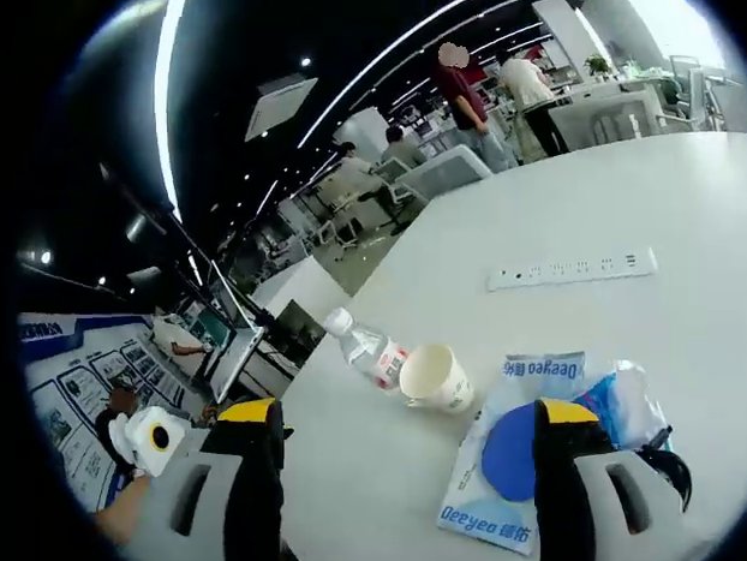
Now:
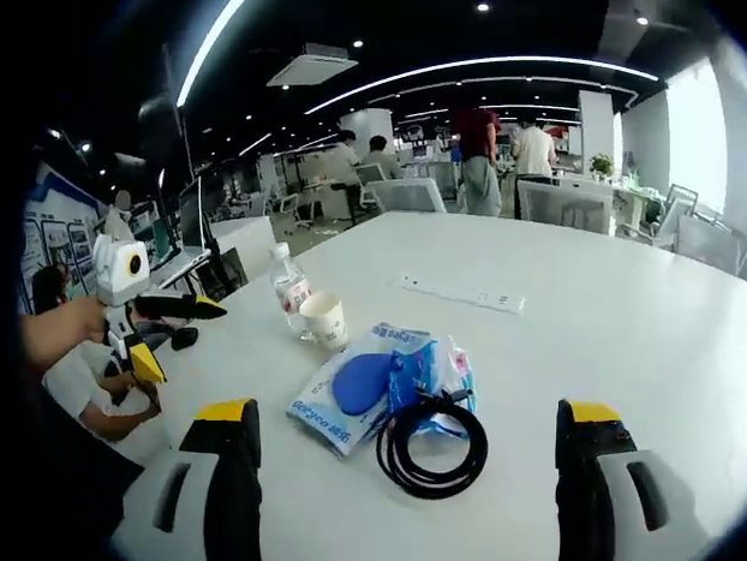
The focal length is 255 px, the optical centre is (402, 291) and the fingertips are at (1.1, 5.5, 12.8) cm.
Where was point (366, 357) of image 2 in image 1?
[513, 414]
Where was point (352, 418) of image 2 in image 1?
[522, 505]
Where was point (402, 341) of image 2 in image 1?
[552, 375]
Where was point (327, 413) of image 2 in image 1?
[489, 511]
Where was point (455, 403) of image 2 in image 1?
[657, 450]
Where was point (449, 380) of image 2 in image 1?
[649, 428]
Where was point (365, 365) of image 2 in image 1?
[515, 425]
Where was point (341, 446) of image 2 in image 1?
[521, 547]
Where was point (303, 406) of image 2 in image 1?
[455, 514]
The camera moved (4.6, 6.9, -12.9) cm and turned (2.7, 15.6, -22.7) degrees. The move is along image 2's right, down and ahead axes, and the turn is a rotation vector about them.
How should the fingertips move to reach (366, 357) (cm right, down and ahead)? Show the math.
Same point in image 1: (513, 414)
Lens distortion: too large to triangulate
Depth by eye ≈ 37.4 cm
Right of the camera ≈ -5.4 cm
Down from the camera ≈ 10.0 cm
Offset = (right, down, depth) - fingertips = (-5.4, 10.0, 37.4) - (1.1, 5.5, 12.8) = (-6.5, 4.5, 24.6) cm
Is that point where the fingertips would close? no
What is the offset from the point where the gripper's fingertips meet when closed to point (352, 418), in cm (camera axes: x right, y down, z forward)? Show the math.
Same point in image 1: (522, 505)
Lens distortion: too large to triangulate
Depth by eye ≈ 29.0 cm
Right of the camera ≈ -6.3 cm
Down from the camera ≈ 16.1 cm
Offset = (right, down, depth) - fingertips = (-6.3, 16.1, 29.0) - (1.1, 5.5, 12.8) = (-7.4, 10.6, 16.2) cm
Is that point where the fingertips would close? no
